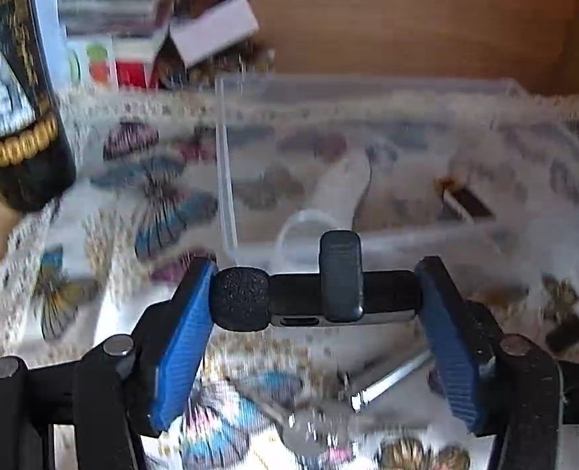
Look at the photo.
depth of the point at (490, 220)
Give it in meters.
Around 0.282 m
Q: distance between the point at (394, 38) and the point at (25, 242)? Give it in meters.
Around 0.407 m
Which has the lower depth value, the clip-on wireless microphone @ (315, 298) or the point at (456, 315)?
The point at (456, 315)
